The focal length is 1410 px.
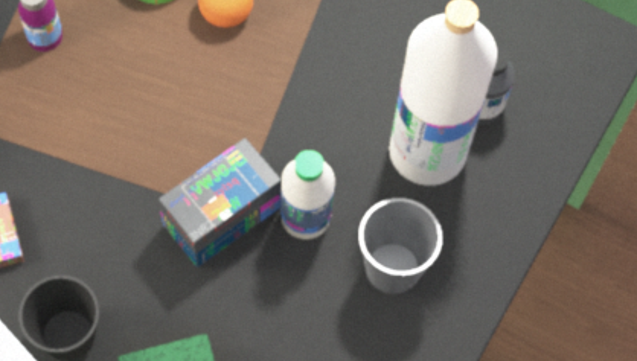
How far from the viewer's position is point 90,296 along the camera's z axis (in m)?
1.467

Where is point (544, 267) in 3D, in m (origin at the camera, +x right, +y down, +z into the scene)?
(0.401, 0.154, 2.536)

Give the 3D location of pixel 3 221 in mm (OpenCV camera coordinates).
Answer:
(-352, 46, 1552)

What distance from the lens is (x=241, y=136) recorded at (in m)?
1.625

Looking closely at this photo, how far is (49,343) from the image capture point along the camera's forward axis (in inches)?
59.64

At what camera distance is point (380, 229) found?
1535mm

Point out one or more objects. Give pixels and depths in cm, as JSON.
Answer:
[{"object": "bottle", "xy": [442, 95], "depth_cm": 140.4}]

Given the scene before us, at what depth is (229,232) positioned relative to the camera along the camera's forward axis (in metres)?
1.538

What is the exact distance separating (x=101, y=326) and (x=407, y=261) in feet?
1.133

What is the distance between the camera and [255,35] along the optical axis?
1678mm

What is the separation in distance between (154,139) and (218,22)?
0.159 metres

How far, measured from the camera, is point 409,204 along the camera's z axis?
1.497 metres

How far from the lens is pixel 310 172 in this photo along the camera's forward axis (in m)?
1.453
